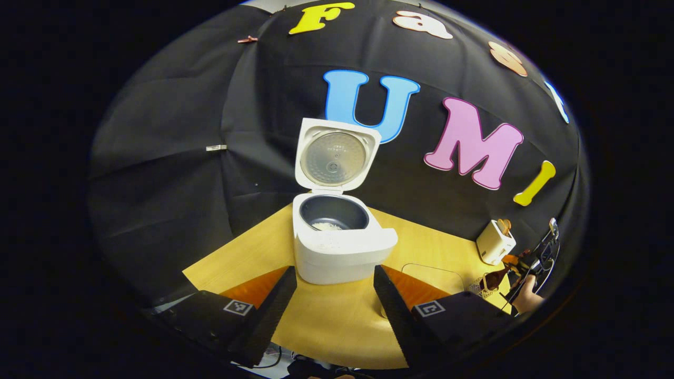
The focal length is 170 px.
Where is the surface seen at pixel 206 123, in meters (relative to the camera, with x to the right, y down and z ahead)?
(-0.578, -0.360, 0.513)

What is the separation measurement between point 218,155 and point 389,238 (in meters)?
0.802

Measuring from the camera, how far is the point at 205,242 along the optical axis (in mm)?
670

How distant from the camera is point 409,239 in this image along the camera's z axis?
64.4 cm

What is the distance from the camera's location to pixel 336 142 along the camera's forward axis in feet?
1.514

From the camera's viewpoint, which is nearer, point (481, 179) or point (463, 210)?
point (481, 179)

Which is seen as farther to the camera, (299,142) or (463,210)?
(463,210)

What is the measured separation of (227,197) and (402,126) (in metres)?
0.871

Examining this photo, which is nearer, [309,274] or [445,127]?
[309,274]

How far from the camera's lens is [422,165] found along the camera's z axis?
55.5cm

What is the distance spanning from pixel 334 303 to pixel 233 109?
924 millimetres

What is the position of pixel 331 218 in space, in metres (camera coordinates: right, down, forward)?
(-0.018, 0.091, 0.591)

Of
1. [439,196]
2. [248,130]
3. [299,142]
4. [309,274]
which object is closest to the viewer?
[309,274]

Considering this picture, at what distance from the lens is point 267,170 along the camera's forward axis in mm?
803

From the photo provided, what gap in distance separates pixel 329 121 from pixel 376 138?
15.0cm

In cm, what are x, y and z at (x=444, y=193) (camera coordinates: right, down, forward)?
(43.1, -1.0, 57.8)

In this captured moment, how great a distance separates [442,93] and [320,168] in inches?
19.70

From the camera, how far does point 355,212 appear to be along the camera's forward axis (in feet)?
1.776

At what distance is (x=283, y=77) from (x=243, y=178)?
0.593 meters

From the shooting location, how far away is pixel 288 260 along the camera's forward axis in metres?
0.444

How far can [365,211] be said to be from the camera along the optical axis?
1.675 ft

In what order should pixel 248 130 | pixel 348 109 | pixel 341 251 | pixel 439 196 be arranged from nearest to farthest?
pixel 341 251, pixel 348 109, pixel 439 196, pixel 248 130

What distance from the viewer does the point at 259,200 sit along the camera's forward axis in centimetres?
88.1
